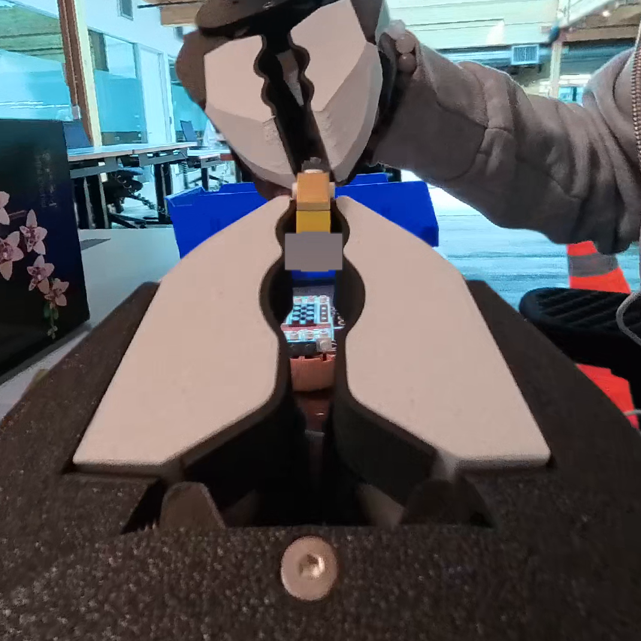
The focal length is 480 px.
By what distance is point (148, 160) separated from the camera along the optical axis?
3436 mm

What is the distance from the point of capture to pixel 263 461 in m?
0.08

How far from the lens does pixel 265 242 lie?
10.4cm

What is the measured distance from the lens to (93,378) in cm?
7.8

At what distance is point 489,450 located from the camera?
0.227 ft

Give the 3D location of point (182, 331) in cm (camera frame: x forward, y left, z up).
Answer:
(8.5, 2.4, -0.1)

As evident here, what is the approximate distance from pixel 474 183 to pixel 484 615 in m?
0.34

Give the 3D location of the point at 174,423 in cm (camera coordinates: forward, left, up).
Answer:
(7.2, 2.1, -1.4)

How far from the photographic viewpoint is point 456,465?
68 millimetres

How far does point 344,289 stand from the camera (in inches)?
4.11

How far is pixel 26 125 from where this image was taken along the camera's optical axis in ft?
1.18

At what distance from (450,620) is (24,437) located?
0.189 ft

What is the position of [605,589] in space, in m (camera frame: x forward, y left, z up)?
(0.057, -0.030, -0.027)

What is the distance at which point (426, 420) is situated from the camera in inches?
2.85
